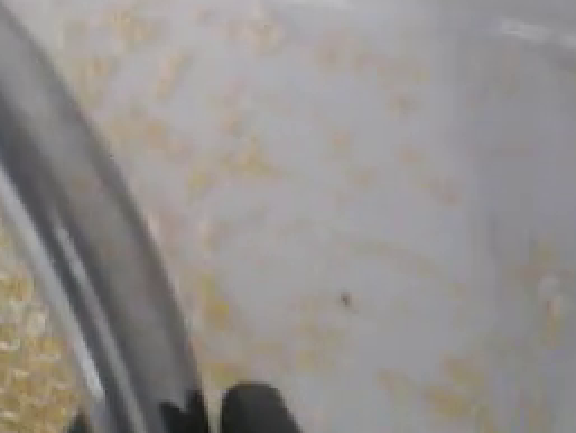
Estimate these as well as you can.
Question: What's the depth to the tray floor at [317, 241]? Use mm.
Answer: Approximately 180 mm

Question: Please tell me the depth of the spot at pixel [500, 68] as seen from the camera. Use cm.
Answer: Approximately 17.3 cm

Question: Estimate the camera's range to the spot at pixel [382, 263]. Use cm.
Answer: Approximately 17.9 cm

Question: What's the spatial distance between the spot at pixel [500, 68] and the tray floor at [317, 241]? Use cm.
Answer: Approximately 3.9 cm

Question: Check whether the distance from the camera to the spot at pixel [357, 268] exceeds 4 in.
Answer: Yes

